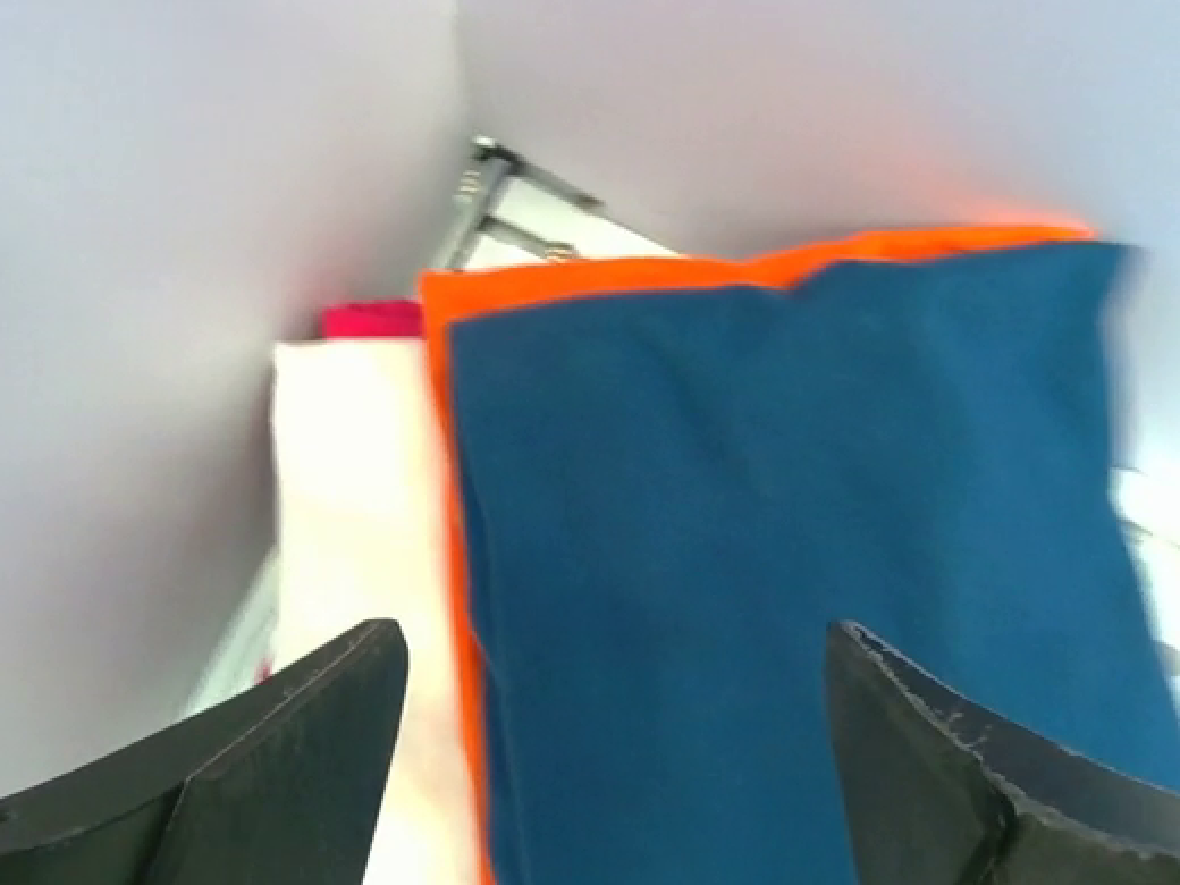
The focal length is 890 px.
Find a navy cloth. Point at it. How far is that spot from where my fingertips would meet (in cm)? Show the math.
Where the fingertips would meet: at (610, 639), depth ≈ 14.8 cm
Navy cloth: at (706, 475), depth ≈ 27.2 cm
Ahead = object depth − fingertip depth = 27.2 − 14.8 = 12.4 cm
Right of the fingertips ≈ 2.3 cm
Down from the fingertips ≈ -3.0 cm
Total distance = √(ahead² + right² + down²) = √(12.4² + 2.3² + (-3.0)²) = 13.0 cm
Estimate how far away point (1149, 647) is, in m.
0.279
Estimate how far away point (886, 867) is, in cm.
11.0
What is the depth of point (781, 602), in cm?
26.6
